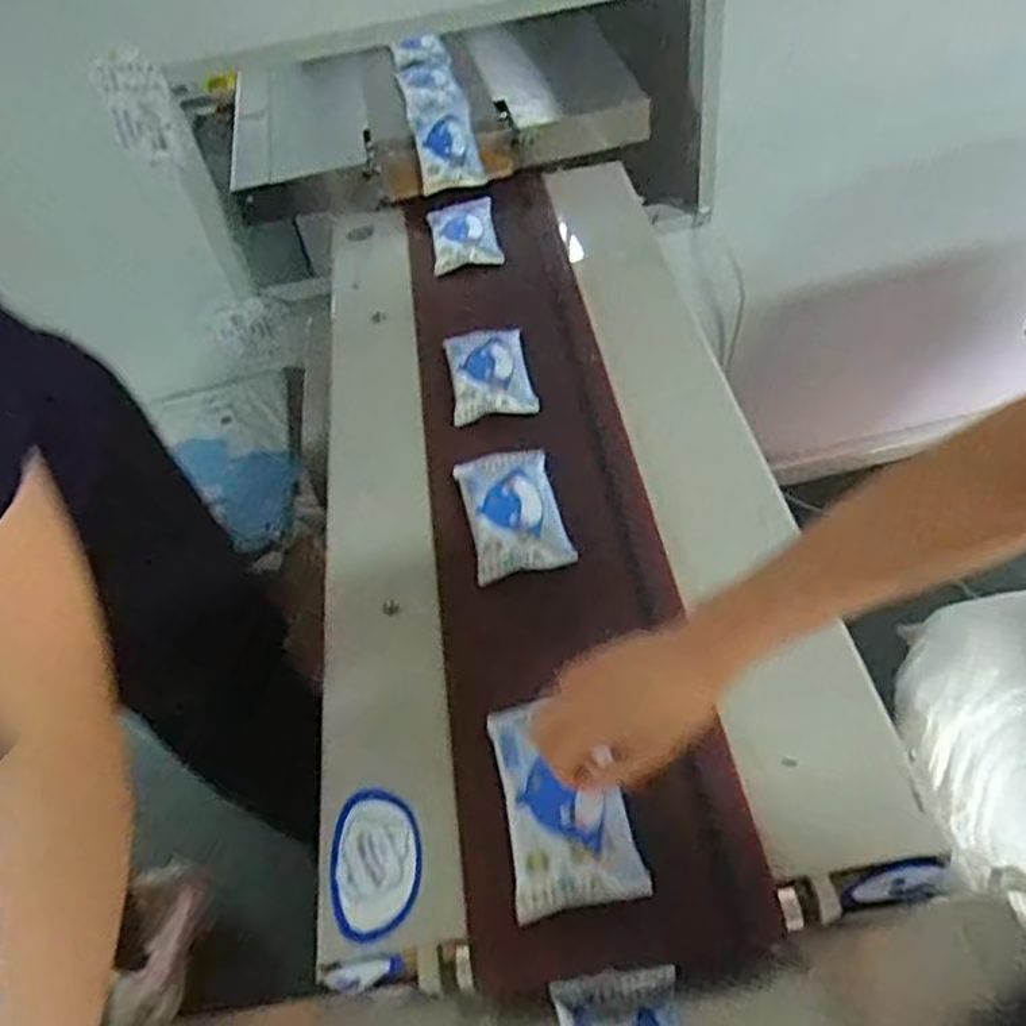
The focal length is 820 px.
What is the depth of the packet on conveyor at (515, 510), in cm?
74.1
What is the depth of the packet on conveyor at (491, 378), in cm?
87.3
